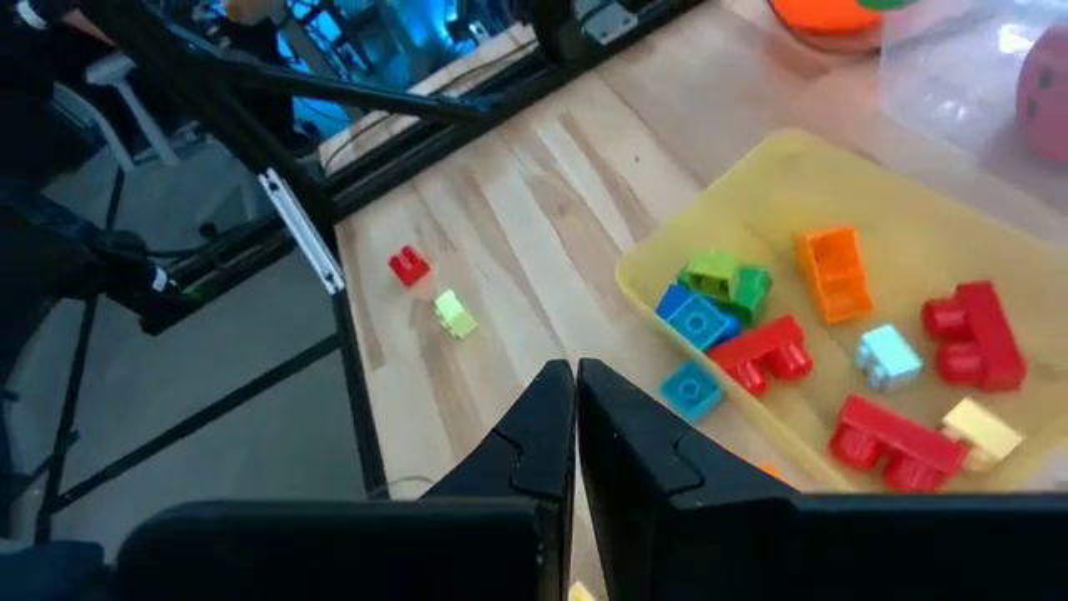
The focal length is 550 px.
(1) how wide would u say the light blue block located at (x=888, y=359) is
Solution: 30 mm.
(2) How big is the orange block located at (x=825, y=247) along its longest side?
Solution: 66 mm.
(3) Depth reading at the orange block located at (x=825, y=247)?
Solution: 379 mm.
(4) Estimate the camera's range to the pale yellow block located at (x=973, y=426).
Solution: 304 mm.
